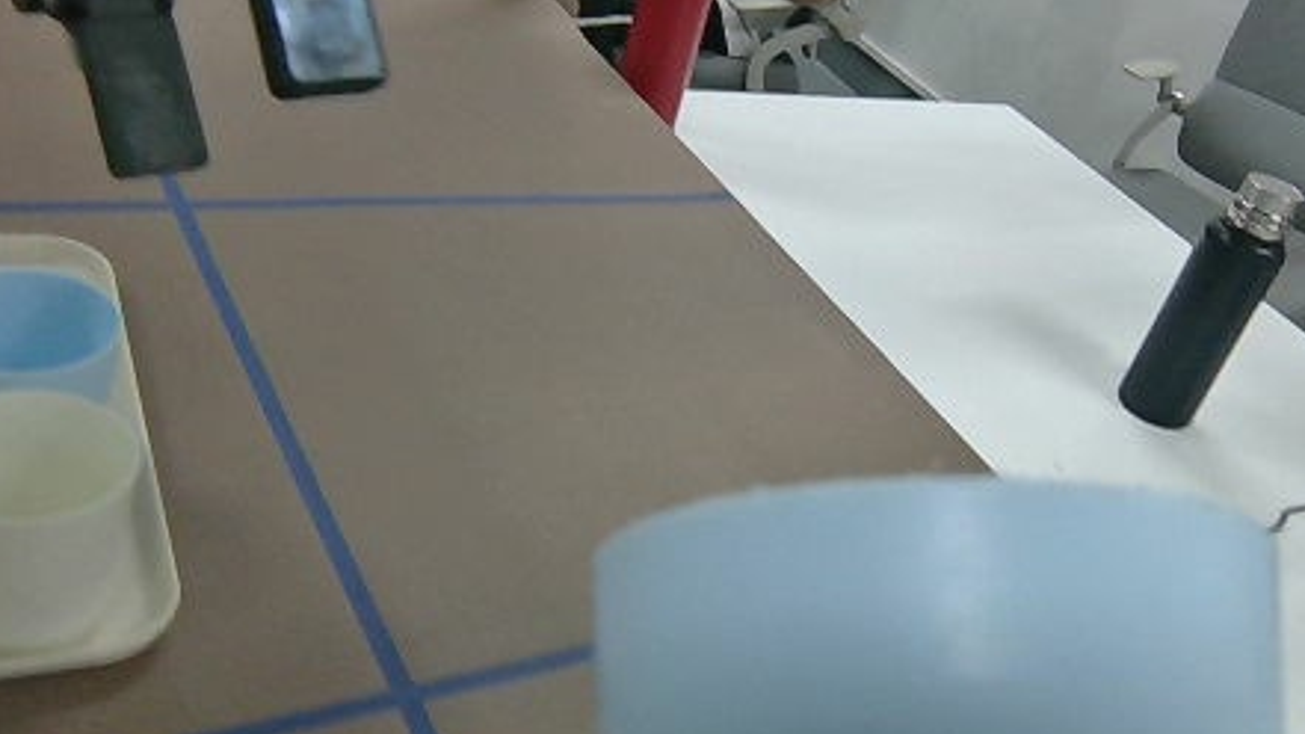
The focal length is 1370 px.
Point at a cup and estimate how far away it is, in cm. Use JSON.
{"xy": [25, 477], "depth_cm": 54.3}
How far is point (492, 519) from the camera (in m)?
0.670
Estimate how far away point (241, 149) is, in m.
0.869
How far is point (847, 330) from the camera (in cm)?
92.6
